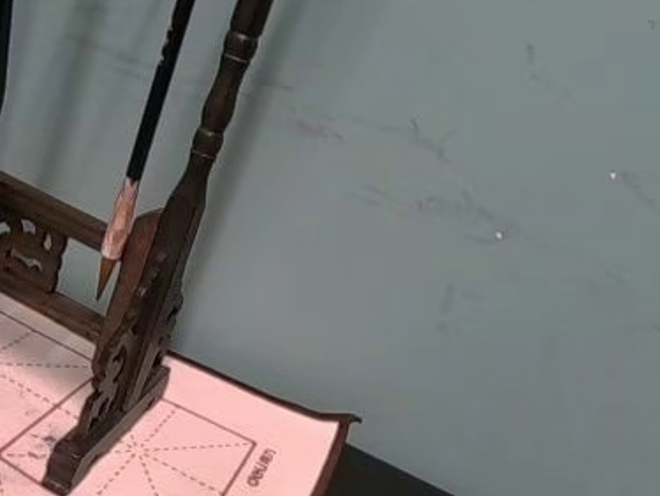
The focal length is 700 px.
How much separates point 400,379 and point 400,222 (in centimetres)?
9.5

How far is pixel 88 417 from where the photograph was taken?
0.293 m

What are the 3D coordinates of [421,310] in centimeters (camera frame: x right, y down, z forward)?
(5.2, 3.7, 40.5)

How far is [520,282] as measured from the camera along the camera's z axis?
38.9cm

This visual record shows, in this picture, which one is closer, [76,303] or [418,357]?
[76,303]

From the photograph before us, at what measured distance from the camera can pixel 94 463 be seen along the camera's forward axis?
31.7 centimetres

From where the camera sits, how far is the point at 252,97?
1.308 feet

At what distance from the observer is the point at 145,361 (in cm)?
32.2

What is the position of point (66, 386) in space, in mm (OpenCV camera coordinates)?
(-144, 75, 363)

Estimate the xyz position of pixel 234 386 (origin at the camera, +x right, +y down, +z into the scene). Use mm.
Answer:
(-59, 86, 423)

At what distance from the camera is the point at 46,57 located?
1.357ft

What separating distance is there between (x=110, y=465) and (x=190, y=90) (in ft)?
0.699

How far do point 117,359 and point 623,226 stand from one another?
262 mm

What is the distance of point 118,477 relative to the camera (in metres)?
0.317

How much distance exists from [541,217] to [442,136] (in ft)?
0.220

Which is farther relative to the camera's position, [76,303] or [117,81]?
[117,81]

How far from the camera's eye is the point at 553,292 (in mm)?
387

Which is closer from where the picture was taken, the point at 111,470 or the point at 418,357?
the point at 111,470

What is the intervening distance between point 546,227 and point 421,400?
0.405ft

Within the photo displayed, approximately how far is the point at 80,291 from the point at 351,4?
0.758 ft

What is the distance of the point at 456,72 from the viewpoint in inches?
14.67
